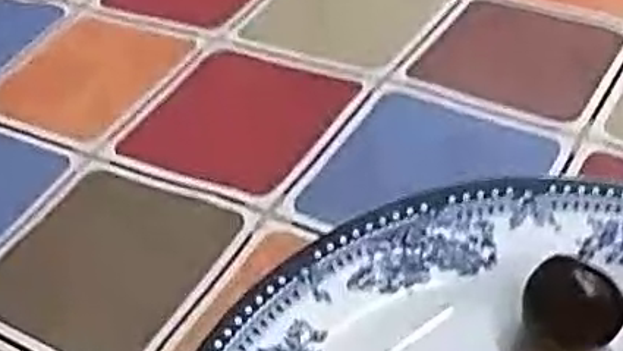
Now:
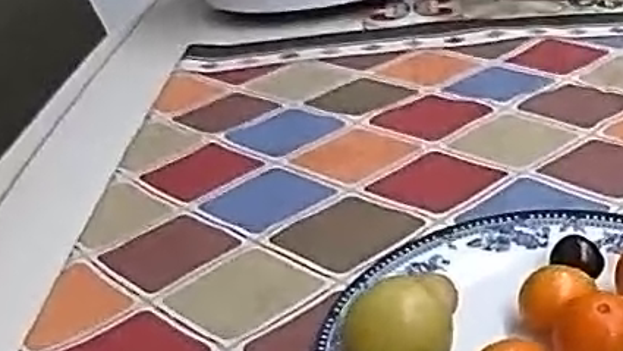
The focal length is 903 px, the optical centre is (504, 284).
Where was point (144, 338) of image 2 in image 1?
out of view
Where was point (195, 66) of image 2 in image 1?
out of view
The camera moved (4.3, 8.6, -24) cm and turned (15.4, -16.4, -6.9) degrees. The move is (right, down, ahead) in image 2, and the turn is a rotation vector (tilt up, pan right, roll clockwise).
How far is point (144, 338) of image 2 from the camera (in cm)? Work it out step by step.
Same point in image 1: out of view, so can't triangulate
Depth ≈ 44.0 cm
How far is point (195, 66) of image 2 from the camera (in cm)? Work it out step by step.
Same point in image 1: out of view, so can't triangulate
Depth ≈ 78.6 cm
